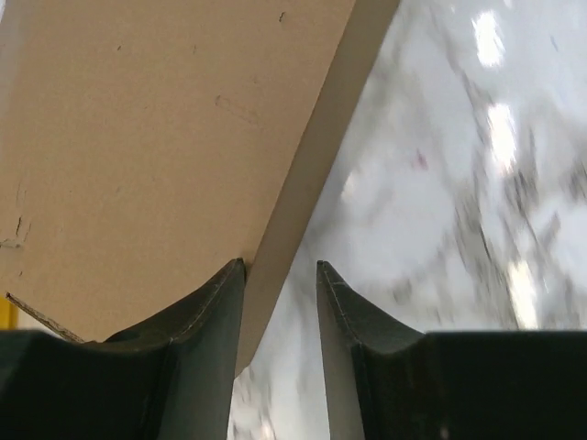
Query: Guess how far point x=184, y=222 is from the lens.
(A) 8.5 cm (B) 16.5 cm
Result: (B) 16.5 cm
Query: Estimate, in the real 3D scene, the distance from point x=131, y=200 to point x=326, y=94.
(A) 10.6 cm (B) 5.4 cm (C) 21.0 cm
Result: (A) 10.6 cm
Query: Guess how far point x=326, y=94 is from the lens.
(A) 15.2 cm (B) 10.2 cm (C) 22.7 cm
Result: (A) 15.2 cm
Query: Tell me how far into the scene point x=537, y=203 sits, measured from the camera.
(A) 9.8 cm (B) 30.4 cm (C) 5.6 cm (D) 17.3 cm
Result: (D) 17.3 cm
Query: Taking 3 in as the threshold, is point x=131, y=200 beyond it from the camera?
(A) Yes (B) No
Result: (A) Yes
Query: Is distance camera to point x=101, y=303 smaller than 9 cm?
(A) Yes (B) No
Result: (B) No
